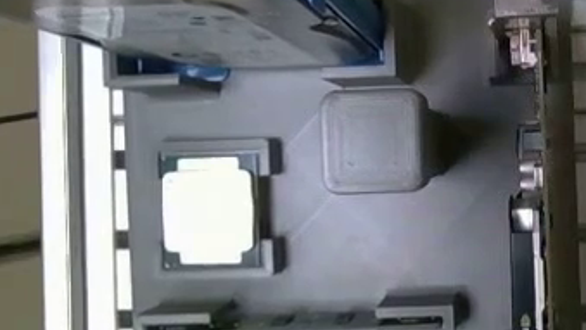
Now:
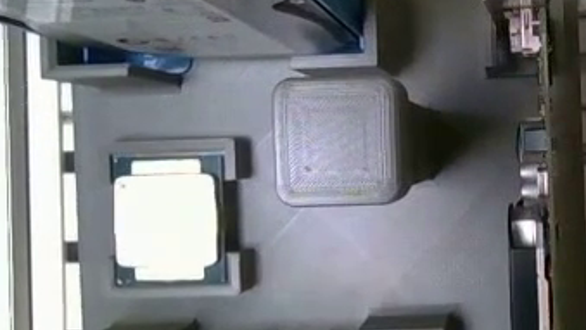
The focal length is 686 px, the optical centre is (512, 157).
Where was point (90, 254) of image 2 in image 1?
[140, 241]
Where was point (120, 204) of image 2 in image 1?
[167, 197]
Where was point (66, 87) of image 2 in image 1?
[118, 93]
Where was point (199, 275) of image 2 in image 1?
[237, 259]
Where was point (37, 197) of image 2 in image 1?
[91, 190]
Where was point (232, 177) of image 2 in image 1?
[266, 173]
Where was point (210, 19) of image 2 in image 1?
[255, 38]
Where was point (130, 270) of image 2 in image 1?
[176, 255]
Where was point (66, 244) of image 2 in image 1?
[117, 232]
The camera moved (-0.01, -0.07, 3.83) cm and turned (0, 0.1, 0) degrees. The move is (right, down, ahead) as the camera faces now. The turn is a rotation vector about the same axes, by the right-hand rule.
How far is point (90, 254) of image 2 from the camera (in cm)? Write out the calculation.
Match in image 1: (140, 241)
Lens distortion: small
With the camera's turn undone = (140, 241) rotated by (0, -0.1, 0) degrees = (138, 241)
Parallax in x = 138 − 90 = 48 px
Pixels from centre = 138 − 512 = -374 px
Depth = (focal length × move right − pixels from centre × move ahead) ÷ parallax = (686 × (-0.01) − (-374) × 3.83) ÷ 48 = (-6.86 − (-1432.42)) ÷ 48 = 1425.56 ÷ 48 = 29.7 cm
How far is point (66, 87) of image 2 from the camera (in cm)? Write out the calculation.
Match in image 1: (118, 93)
Lens distortion: too large to triangulate
Depth by eye ≈ 29.5 cm
